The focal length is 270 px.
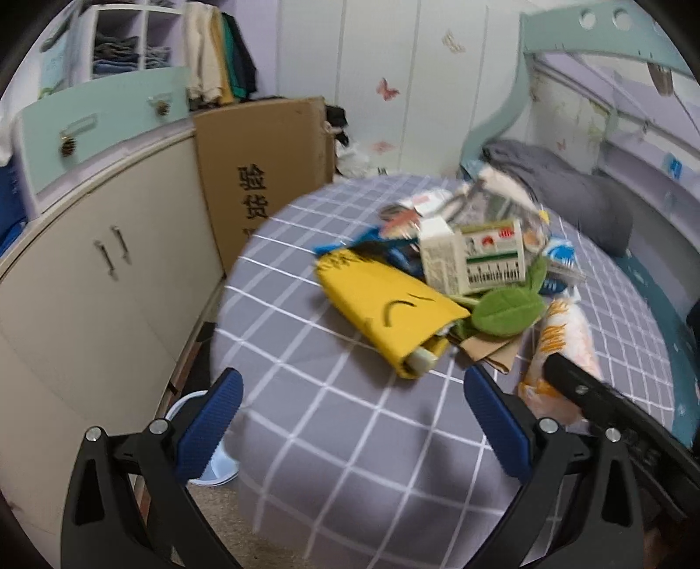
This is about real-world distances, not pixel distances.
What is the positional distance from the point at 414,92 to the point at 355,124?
392 millimetres

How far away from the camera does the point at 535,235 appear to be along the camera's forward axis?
0.18 metres

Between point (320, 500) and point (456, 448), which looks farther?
point (456, 448)

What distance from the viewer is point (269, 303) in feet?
0.69

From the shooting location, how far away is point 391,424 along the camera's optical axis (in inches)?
5.60

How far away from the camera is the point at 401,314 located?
0.14 m

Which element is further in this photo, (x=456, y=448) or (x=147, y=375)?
(x=147, y=375)

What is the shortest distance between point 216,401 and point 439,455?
4.74 inches

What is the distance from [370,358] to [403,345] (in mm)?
53

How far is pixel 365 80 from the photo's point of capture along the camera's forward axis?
1127mm

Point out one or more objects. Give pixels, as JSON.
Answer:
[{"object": "bin", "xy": [218, 467]}]

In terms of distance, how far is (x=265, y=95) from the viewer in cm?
112.8

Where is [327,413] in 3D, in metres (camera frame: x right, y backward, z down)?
(-0.014, -0.146, 0.071)

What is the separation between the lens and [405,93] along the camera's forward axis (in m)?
1.17

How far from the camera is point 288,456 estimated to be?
125mm

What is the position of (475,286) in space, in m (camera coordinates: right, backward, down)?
(0.077, -0.155, -0.003)

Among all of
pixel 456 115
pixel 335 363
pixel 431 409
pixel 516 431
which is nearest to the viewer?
pixel 516 431

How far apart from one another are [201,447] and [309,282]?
174mm
